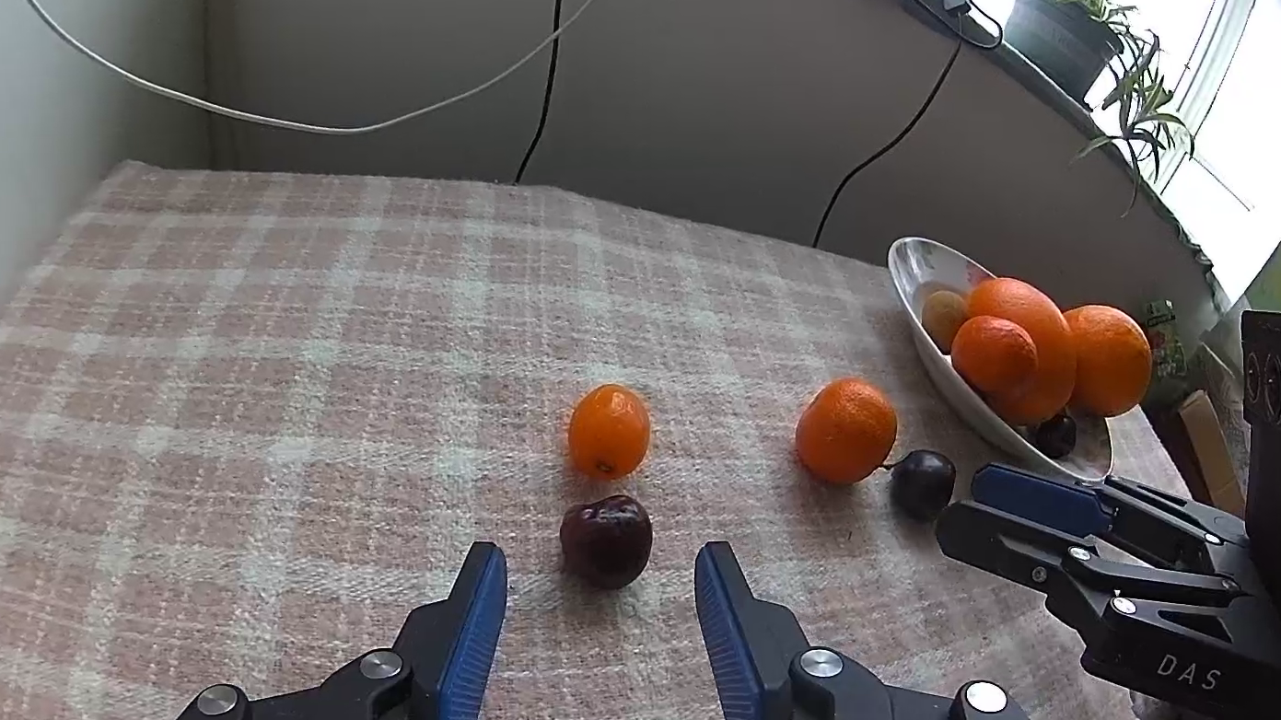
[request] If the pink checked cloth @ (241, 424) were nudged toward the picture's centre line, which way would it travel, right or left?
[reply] right
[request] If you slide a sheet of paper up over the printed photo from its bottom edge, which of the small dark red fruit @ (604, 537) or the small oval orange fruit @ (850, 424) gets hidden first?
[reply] the small dark red fruit
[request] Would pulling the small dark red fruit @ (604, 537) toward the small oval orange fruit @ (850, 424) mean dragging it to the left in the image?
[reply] no
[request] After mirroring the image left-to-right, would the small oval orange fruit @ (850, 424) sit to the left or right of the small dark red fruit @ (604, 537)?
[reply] left
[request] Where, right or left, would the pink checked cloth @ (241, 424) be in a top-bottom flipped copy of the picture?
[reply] left
